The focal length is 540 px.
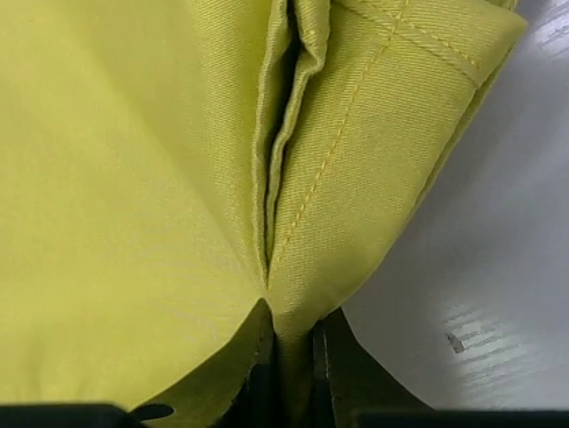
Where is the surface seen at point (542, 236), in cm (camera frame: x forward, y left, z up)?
(14.7, -7.3, -0.6)

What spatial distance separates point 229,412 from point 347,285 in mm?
63

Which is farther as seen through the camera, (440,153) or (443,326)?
(443,326)

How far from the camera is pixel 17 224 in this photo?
20.6 centimetres

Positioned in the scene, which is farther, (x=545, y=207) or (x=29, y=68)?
(x=29, y=68)

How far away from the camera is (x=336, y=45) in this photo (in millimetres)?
119

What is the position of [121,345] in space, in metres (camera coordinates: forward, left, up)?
(0.195, 0.058, -0.047)

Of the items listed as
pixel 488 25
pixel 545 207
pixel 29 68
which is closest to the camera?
pixel 488 25

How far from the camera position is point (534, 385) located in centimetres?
15.7

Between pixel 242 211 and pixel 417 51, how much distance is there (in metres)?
0.06

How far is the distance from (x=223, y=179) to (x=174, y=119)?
0.03m

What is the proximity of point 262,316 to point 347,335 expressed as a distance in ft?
0.08

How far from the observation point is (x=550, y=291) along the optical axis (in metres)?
0.15

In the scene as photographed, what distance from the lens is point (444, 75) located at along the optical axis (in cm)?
11.0

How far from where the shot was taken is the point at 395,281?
0.17 m

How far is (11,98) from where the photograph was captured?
195 mm

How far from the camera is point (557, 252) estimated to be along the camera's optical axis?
0.15 metres

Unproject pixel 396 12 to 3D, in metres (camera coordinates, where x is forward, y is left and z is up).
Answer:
(0.110, -0.023, 0.041)

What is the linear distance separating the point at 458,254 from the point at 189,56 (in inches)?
3.78

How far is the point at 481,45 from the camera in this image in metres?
0.11

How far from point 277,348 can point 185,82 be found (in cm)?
7.9

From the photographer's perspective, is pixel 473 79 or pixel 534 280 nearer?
pixel 473 79

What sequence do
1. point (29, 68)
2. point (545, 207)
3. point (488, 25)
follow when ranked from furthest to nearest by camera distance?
point (29, 68) → point (545, 207) → point (488, 25)
